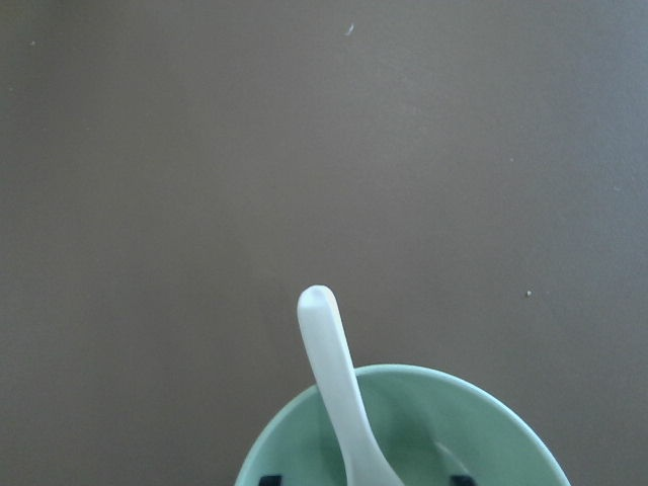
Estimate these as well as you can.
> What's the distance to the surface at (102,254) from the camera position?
29.9cm
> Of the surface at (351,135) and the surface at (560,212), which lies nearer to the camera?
The surface at (560,212)
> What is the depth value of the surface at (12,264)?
31.1cm
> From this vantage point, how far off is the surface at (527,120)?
27.4cm
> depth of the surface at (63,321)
28.9cm
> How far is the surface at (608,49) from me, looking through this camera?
27.9cm
